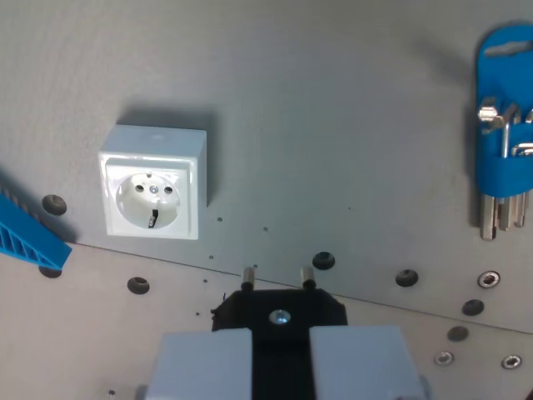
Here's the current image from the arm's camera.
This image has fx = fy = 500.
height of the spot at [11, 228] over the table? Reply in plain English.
Relative to the table, the height of the spot at [11, 228] is 3.0 cm.
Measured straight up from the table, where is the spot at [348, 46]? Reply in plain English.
The spot at [348, 46] is 0.0 cm above the table.
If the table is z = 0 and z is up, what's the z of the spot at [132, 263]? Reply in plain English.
Measured up from the table, the spot at [132, 263] is at 0.0 cm.
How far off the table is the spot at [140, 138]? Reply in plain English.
The spot at [140, 138] is 2.0 cm above the table.
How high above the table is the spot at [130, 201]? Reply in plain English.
Relative to the table, the height of the spot at [130, 201] is 3.9 cm.
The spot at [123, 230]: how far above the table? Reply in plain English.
Relative to the table, the height of the spot at [123, 230] is 4.9 cm.
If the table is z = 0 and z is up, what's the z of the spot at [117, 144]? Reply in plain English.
The spot at [117, 144] is 3.2 cm above the table.
